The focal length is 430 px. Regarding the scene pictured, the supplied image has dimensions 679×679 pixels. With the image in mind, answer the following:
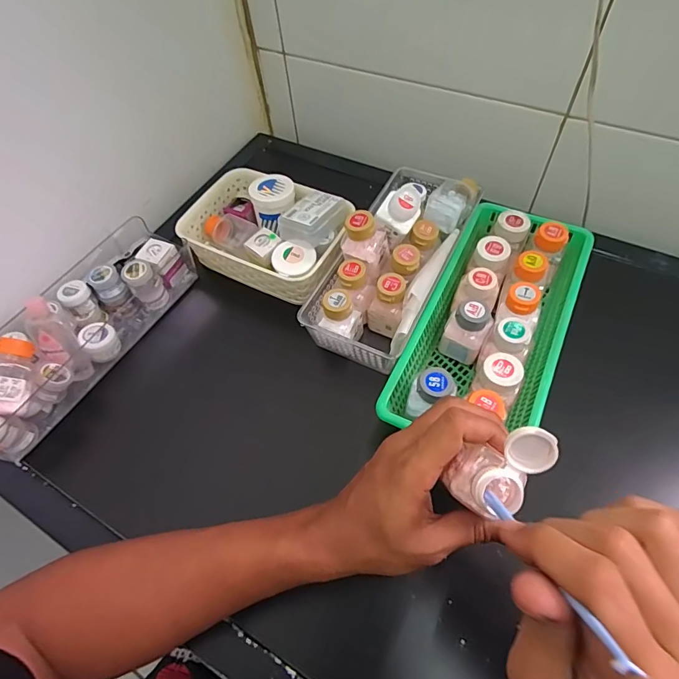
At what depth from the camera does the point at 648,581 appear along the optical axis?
0.183m

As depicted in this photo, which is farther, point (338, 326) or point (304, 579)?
point (338, 326)

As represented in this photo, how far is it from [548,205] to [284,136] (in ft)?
1.733

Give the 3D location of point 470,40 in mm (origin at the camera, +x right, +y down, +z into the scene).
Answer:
(228, -523, 751)

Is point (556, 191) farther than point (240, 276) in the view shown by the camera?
Yes

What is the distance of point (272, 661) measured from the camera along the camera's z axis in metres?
0.334

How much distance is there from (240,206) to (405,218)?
0.793 ft

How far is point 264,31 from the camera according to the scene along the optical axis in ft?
2.046

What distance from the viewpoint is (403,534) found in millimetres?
281

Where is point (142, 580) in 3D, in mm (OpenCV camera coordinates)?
(-142, 173, 309)

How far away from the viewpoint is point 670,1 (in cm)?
110.7

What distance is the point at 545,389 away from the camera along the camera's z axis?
1.251ft

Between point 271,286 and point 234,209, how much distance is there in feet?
0.450

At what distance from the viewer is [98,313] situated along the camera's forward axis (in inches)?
19.87

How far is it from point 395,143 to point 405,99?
0.248 ft

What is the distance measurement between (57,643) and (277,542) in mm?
158

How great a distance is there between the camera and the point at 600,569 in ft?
0.576

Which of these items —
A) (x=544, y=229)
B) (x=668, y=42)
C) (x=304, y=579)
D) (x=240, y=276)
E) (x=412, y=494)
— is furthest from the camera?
(x=668, y=42)

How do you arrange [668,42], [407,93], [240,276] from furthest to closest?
1. [668,42]
2. [407,93]
3. [240,276]

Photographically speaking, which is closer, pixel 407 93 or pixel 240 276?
pixel 240 276

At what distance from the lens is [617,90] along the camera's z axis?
4.177 ft

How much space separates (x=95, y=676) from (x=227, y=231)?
18.23 inches

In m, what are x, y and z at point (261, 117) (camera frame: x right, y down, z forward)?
(-0.131, -0.376, 0.729)
